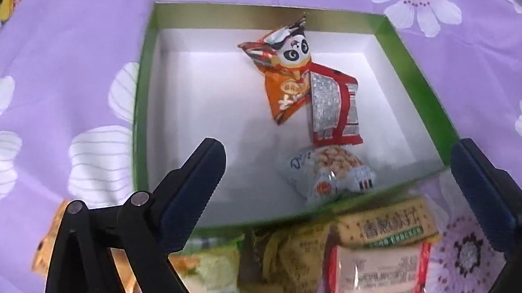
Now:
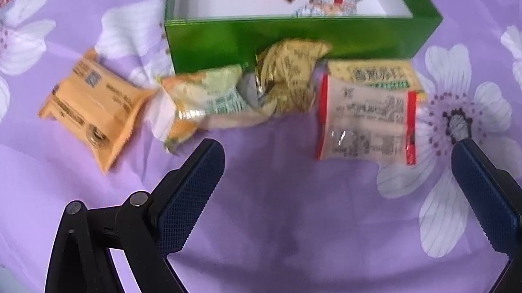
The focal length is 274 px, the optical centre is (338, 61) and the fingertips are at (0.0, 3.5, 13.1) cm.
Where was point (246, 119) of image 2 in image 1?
out of view
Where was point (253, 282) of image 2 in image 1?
out of view
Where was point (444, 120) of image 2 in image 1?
[455, 251]
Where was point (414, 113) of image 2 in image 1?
[427, 260]
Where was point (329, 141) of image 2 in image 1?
out of view
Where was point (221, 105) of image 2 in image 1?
out of view
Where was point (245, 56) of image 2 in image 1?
[241, 233]
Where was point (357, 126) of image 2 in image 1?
out of view
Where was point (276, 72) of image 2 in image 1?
[281, 267]
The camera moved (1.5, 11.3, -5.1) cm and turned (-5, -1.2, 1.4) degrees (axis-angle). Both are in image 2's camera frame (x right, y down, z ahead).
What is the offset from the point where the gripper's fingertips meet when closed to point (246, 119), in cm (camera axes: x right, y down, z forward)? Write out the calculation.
Match in image 1: out of view, so can't triangulate
Estimated depth ≈ 18.8 cm
Right of the camera ≈ -6.7 cm
Down from the camera ≈ 4.2 cm
Offset = (right, down, depth) - fingertips = (-6.7, 4.2, 18.8) - (0.0, 3.5, 13.1) = (-6.7, 0.7, 5.7) cm
Would closing now pinch that exact spot? no
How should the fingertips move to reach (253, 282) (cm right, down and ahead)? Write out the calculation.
Match in image 1: out of view, so can't triangulate
Estimated depth ≈ 13.0 cm
Right of the camera ≈ -5.7 cm
Down from the camera ≈ 14.7 cm
Offset = (right, down, depth) - fingertips = (-5.7, 14.7, 13.0) - (0.0, 3.5, 13.1) = (-5.7, 11.2, -0.1) cm
Would closing now pinch that exact spot? no
